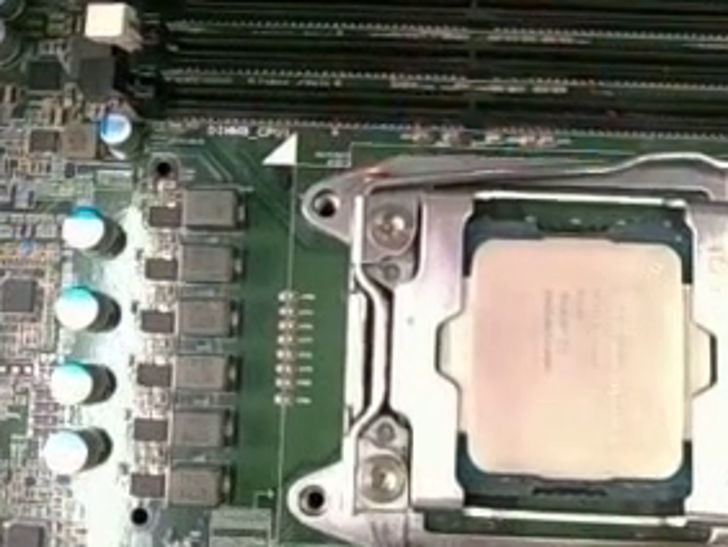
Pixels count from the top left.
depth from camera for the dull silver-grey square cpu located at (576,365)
185 mm

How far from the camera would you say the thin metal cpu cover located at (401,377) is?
188 mm

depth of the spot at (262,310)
196 mm

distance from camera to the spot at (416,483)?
185 mm

